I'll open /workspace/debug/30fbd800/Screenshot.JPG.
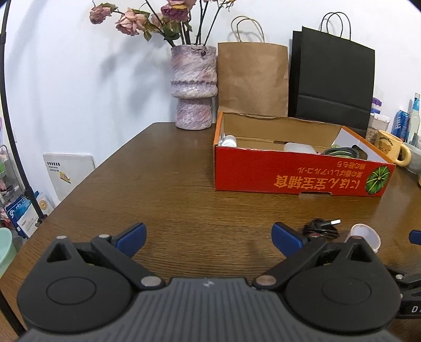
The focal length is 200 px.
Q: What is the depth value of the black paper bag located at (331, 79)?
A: 408mm
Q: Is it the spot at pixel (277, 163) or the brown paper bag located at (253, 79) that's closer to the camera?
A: the spot at pixel (277, 163)
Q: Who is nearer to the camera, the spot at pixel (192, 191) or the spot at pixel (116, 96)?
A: the spot at pixel (192, 191)
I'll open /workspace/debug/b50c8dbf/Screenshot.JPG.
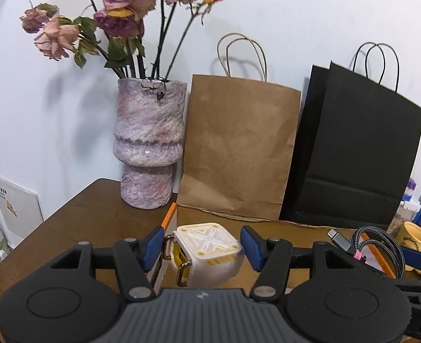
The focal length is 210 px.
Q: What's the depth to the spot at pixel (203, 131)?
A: 389mm
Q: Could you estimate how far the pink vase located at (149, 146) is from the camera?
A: 339mm
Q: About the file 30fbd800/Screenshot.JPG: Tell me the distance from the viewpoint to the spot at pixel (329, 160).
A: 240mm
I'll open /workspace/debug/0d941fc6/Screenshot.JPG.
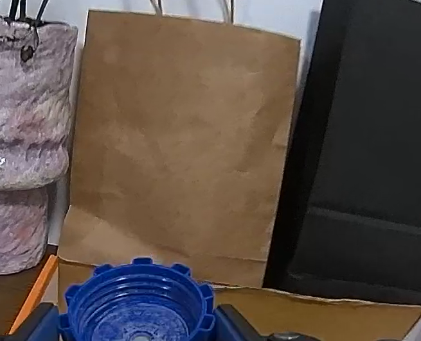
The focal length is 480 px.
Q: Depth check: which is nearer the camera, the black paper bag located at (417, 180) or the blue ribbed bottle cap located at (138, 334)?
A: the blue ribbed bottle cap
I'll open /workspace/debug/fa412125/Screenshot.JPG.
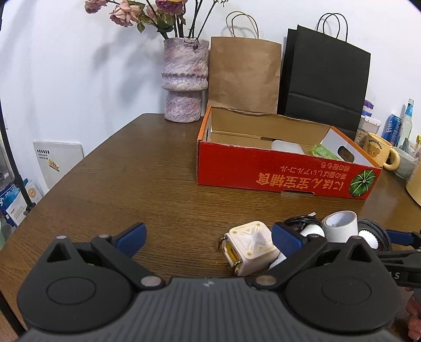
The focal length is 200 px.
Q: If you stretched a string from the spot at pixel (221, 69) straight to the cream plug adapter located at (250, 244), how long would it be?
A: 495mm
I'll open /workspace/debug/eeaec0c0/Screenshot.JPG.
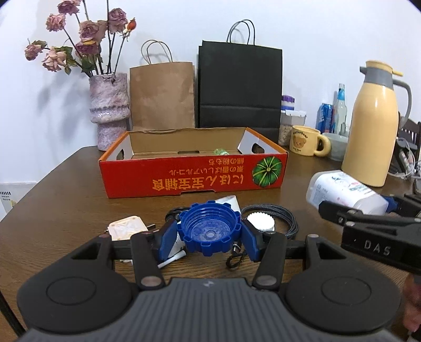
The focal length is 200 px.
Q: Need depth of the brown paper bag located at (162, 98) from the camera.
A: 556mm
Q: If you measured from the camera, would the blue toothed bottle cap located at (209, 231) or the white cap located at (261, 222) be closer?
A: the blue toothed bottle cap
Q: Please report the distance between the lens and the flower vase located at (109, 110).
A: 496mm
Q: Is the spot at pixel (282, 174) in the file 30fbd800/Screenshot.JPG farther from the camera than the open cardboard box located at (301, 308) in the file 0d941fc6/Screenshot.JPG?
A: no
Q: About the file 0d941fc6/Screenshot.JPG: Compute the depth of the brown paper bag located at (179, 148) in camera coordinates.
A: 440mm
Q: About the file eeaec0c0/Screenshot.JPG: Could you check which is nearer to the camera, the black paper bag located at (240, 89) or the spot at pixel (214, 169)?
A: the spot at pixel (214, 169)
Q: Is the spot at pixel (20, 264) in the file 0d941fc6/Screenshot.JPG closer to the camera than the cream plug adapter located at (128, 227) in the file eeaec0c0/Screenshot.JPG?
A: no
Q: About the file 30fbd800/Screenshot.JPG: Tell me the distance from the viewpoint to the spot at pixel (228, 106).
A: 550mm
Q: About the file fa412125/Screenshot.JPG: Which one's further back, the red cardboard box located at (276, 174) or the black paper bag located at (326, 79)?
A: the black paper bag
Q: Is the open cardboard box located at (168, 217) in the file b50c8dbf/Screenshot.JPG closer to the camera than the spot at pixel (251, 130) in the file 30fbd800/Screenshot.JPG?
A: yes
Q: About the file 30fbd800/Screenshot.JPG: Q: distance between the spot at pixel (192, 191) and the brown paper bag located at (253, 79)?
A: 382mm
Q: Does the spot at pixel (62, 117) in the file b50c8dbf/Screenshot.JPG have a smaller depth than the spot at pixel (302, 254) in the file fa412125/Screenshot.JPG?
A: no
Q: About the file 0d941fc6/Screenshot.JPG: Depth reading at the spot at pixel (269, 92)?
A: 439mm
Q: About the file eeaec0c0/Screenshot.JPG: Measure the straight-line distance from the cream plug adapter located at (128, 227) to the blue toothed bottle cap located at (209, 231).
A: 105mm
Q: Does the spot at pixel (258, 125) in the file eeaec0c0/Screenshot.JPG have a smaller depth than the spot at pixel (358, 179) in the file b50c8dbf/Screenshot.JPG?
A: no
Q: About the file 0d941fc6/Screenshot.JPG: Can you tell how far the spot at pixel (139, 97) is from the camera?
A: 438mm
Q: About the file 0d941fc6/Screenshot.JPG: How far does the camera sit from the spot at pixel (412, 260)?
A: 427mm
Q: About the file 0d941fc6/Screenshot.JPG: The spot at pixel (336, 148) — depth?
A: 400mm
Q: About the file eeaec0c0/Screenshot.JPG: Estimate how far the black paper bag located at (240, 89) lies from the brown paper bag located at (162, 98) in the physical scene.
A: 235mm
